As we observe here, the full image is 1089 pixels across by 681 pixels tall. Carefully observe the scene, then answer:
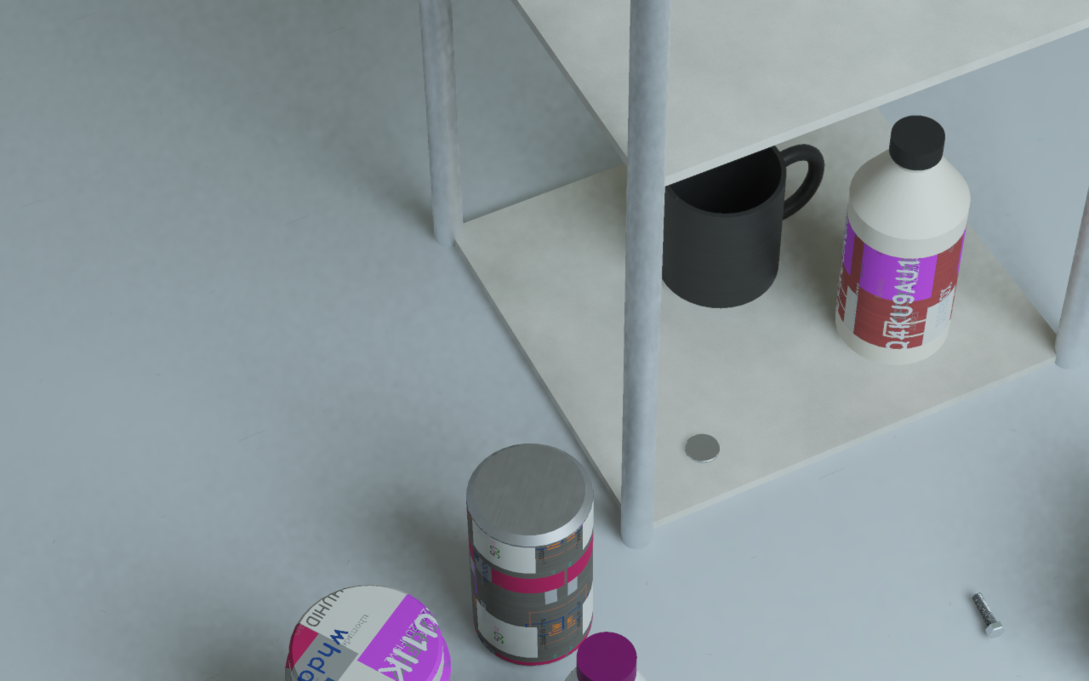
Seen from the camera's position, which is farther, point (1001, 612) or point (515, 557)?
point (1001, 612)

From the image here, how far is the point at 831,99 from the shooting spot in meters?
1.325

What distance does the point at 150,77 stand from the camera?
175.4 centimetres

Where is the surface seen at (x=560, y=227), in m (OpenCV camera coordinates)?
(0.010, -0.070, 1.658)

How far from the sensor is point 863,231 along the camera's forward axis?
1.514 meters

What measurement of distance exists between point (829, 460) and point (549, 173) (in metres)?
0.279

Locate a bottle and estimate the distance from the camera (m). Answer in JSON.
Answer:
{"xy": [902, 248], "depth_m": 1.506}

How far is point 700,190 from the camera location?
64.43 inches

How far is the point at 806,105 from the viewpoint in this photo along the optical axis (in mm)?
1323

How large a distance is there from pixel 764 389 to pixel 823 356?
0.143 ft

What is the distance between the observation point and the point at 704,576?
1.501 meters

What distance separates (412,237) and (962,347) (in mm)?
344

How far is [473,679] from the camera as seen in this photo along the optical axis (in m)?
1.460

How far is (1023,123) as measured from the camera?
1.718m

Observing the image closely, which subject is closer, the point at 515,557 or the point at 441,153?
the point at 515,557

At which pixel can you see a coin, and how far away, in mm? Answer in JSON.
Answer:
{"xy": [702, 448], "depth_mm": 1547}

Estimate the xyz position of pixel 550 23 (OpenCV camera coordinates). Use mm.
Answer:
(3, -161, 1361)

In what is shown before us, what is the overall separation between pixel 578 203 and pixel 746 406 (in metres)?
0.188

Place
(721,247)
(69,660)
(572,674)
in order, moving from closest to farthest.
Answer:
(572,674), (69,660), (721,247)
